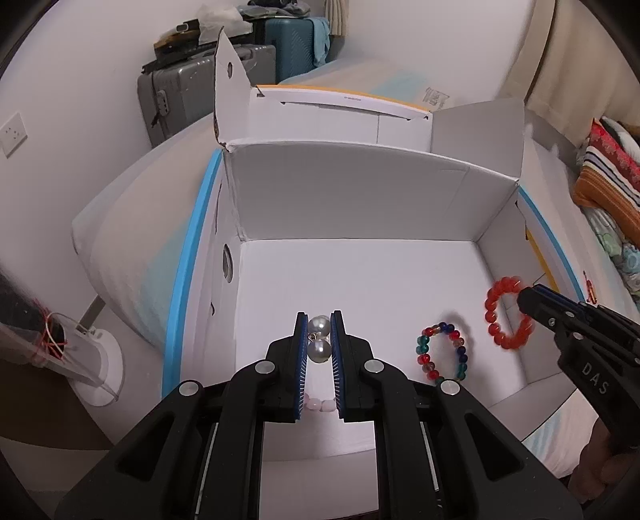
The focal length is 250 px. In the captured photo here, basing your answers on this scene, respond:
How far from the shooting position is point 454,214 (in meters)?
0.260

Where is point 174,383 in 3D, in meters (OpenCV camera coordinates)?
(-0.060, 0.050, 0.081)

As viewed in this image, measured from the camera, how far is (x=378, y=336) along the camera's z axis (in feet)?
0.723

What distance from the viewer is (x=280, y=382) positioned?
7.2 centimetres

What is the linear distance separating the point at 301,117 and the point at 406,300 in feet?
1.077

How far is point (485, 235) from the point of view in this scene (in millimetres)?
292

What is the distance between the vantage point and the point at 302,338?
9.7cm

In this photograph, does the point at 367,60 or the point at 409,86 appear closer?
the point at 409,86

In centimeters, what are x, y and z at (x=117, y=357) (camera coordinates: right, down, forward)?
(-70.4, 32.9, 60.5)

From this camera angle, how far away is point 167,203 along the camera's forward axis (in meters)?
0.286

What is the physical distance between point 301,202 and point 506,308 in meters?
0.288

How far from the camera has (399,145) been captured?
403 millimetres

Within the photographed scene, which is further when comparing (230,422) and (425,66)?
(425,66)

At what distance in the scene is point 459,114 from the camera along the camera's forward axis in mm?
312

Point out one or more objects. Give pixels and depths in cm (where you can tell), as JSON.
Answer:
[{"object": "red bracelet", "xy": [493, 320]}, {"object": "open white cardboard box", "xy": [359, 192], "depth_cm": 22.7}, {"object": "multi-colour bead bracelet", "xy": [442, 352]}]

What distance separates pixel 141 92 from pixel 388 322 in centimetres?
89.0

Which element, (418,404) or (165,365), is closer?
(418,404)

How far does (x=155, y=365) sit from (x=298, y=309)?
0.748m
